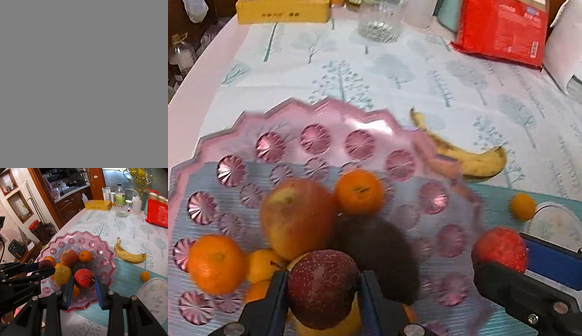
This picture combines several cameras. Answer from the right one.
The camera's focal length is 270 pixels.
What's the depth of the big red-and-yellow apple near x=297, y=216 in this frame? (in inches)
Approximately 7.6 inches.
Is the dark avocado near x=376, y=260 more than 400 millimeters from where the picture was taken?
No
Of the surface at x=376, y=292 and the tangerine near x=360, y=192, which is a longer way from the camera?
The farther one is the tangerine near x=360, y=192.
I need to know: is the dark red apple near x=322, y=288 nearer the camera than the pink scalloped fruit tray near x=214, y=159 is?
Yes
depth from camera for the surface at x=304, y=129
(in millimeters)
It's roughly 254 millimeters from the lens.
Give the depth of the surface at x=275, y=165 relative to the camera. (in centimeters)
Somewhere near 24.7 centimeters.
